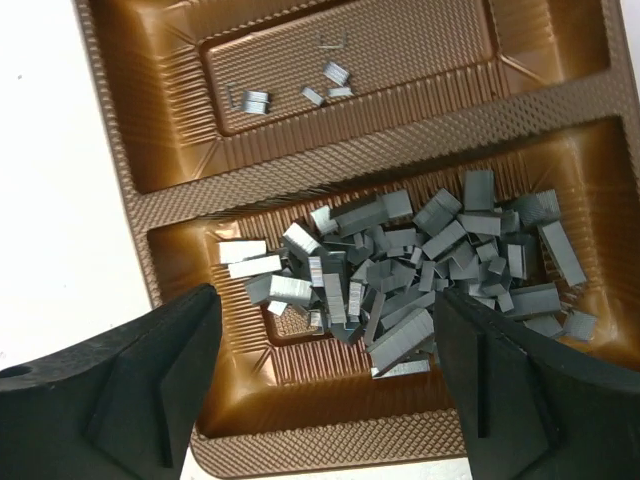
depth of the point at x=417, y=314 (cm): 19.0
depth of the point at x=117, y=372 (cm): 8.1
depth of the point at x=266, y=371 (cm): 23.1
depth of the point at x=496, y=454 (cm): 9.5
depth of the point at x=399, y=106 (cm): 20.7
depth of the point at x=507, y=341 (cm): 9.2
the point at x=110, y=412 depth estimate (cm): 7.9
